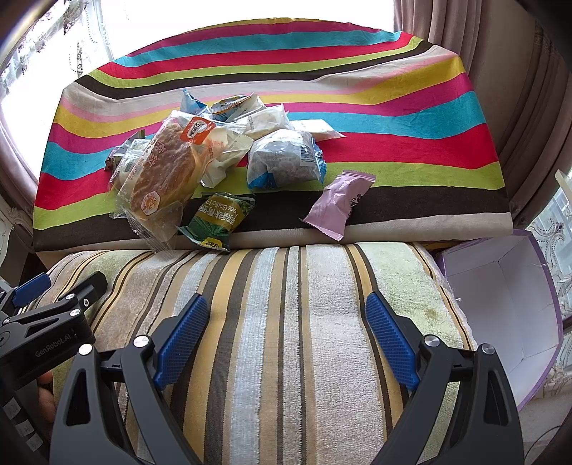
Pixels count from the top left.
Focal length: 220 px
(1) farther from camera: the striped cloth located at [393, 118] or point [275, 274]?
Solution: the striped cloth located at [393, 118]
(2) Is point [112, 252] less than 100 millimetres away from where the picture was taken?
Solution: no
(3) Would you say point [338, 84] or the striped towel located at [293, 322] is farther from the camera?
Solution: point [338, 84]
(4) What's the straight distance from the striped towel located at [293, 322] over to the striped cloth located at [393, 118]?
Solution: 370 millimetres
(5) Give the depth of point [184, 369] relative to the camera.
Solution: 80 millimetres
